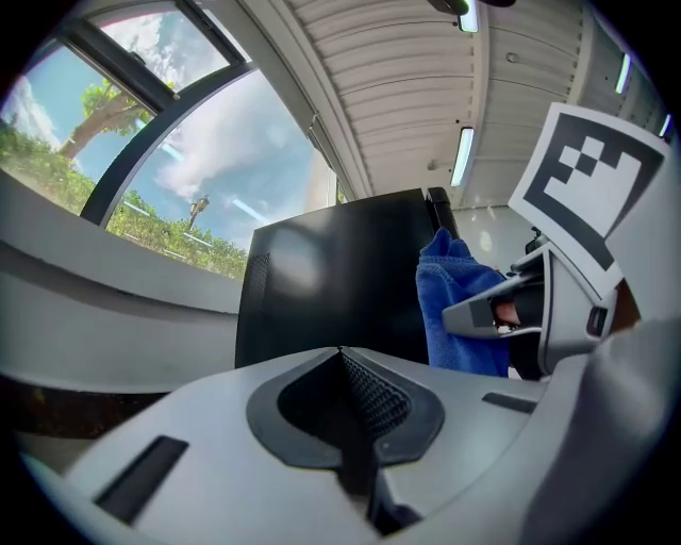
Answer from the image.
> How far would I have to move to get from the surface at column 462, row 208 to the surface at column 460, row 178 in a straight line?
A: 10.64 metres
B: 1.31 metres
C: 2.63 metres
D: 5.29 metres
B
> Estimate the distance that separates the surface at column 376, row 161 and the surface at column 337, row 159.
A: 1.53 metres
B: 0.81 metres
B
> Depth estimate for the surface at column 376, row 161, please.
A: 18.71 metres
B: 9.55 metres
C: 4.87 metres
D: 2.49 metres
D
